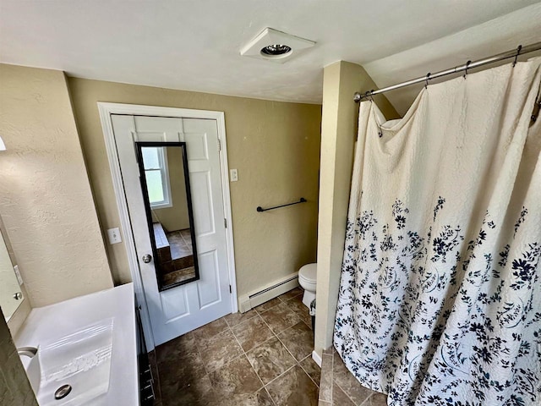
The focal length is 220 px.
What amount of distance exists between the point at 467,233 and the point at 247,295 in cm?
195

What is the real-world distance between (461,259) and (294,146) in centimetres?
167

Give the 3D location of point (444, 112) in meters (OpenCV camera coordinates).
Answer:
(0.79, -0.41, 0.99)

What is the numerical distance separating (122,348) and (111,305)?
1.42ft

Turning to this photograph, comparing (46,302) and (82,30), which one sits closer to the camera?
(82,30)

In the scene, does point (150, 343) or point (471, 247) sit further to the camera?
point (150, 343)

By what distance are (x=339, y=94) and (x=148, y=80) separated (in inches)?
48.0

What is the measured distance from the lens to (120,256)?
1.59m

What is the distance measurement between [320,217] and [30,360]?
5.21ft

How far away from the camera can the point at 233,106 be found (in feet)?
6.12

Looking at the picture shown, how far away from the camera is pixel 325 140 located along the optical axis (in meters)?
1.35

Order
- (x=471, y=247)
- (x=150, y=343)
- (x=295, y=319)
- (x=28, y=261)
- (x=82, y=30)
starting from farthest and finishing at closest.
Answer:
(x=295, y=319) → (x=150, y=343) → (x=28, y=261) → (x=471, y=247) → (x=82, y=30)

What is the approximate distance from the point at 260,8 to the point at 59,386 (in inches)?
69.9

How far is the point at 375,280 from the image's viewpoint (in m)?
1.31

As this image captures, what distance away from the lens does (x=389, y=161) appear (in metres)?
1.18

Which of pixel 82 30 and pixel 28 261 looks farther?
pixel 28 261

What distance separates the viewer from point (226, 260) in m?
2.12

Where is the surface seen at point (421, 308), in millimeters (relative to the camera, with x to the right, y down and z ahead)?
(748, 522, 1074)

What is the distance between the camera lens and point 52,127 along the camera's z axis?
3.99 ft

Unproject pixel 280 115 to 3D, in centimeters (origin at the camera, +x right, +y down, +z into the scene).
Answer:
(10, -86, 212)

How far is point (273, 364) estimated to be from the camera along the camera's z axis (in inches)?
69.1

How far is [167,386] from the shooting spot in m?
1.62

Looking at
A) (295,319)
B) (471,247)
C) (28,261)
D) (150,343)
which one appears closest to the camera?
(471,247)
